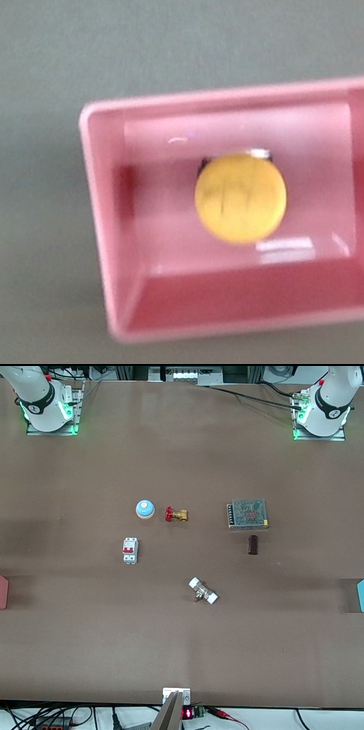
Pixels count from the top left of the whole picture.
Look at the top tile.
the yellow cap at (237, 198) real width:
3.8 cm
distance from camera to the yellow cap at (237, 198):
23.5 cm
